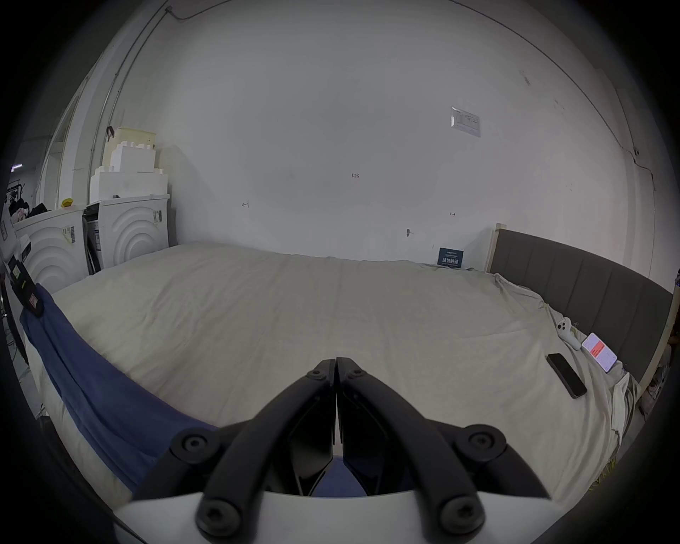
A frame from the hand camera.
Pixel 487,393 has a depth from the camera of 25.7 centimetres.
In this image, the depth of pixel 368,253 is roughly 114.6 centimetres.
Taking depth into account, pixel 264,203 and pixel 482,364 are 121.5 centimetres apart.
